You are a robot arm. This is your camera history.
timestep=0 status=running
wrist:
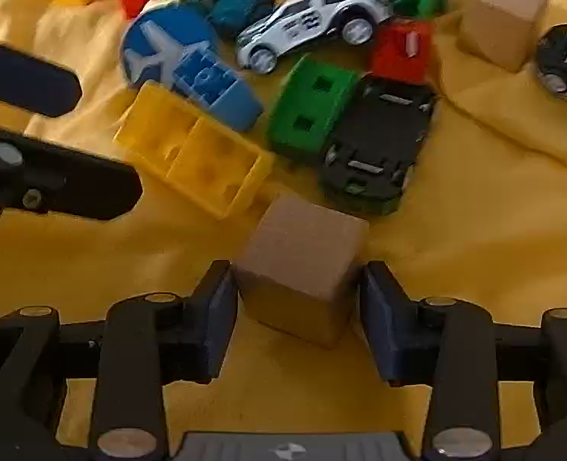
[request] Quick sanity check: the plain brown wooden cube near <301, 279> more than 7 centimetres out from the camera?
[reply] yes
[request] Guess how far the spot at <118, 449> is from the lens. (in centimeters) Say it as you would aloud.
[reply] six centimetres
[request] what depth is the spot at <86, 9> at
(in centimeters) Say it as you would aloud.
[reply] twenty-four centimetres
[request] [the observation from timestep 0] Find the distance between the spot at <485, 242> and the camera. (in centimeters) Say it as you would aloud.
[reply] seventeen centimetres
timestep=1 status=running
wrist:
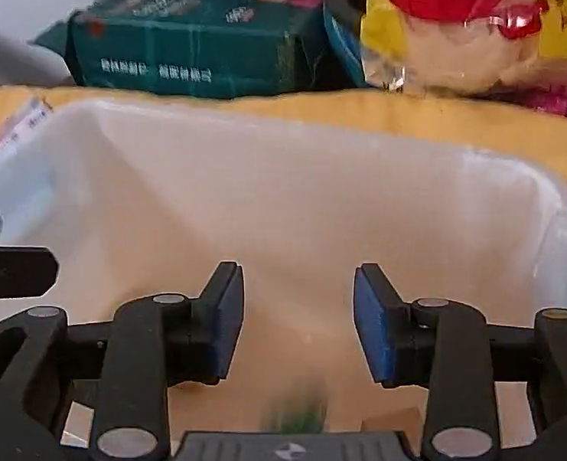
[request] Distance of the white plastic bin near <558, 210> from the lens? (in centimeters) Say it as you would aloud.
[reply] twenty-one centimetres
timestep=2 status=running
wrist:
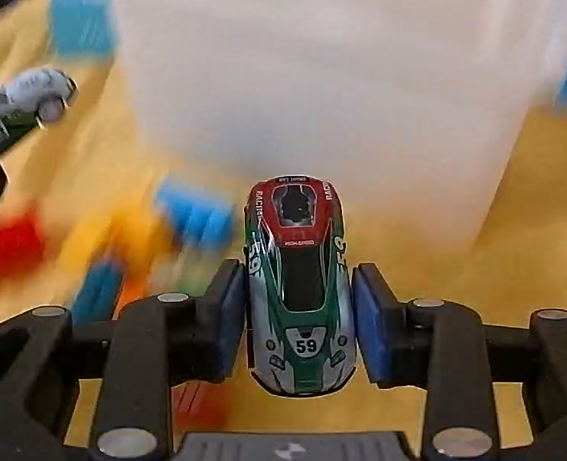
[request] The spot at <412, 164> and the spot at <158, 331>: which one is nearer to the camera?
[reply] the spot at <158, 331>
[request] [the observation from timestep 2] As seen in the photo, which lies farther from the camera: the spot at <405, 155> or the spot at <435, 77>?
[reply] the spot at <405, 155>
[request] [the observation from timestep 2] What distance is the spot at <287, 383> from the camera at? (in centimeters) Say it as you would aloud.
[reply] fourteen centimetres
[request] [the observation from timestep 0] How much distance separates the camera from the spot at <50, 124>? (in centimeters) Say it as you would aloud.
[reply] twenty-one centimetres
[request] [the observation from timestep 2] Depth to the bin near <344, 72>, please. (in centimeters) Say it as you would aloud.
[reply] twenty-six centimetres
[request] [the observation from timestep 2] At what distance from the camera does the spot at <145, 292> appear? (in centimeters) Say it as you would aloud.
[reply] twenty-eight centimetres
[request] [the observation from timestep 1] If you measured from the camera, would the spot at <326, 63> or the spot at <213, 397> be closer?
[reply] the spot at <213, 397>
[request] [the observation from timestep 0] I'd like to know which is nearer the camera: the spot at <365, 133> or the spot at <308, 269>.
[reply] the spot at <308, 269>
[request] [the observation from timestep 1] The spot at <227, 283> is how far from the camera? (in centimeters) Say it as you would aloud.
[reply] twelve centimetres
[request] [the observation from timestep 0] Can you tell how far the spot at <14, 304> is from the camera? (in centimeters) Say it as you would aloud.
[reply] seventeen centimetres
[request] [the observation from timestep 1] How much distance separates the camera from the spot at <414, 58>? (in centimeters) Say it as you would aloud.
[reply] thirty-nine centimetres
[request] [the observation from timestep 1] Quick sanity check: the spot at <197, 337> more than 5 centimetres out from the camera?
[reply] yes
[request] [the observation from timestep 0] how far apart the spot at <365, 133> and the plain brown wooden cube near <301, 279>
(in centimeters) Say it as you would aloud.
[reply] seven centimetres
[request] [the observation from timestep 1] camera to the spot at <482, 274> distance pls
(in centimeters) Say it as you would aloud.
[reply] twenty-seven centimetres
